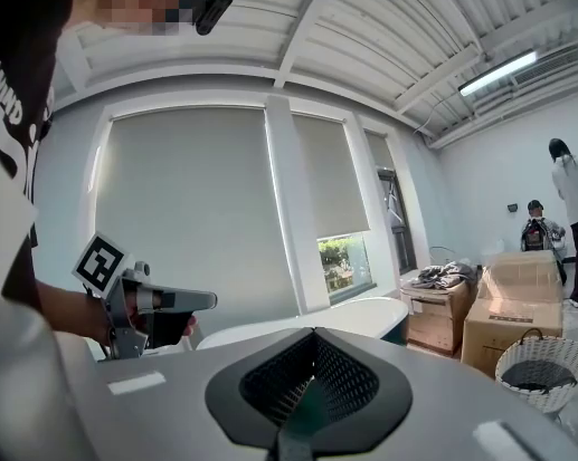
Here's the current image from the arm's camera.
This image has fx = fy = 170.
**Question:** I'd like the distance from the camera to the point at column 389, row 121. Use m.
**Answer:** It's 1.98 m away.

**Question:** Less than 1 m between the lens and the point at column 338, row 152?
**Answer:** no

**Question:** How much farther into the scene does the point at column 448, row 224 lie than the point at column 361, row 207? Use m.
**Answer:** The gap is 0.30 m.

